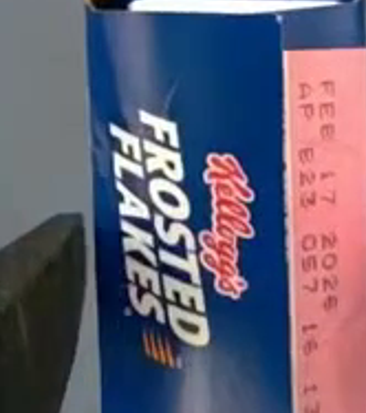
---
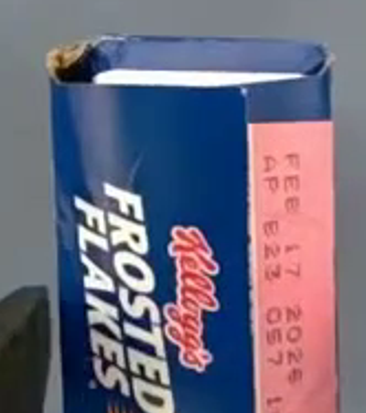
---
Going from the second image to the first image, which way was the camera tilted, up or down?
down
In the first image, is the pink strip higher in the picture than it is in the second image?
yes
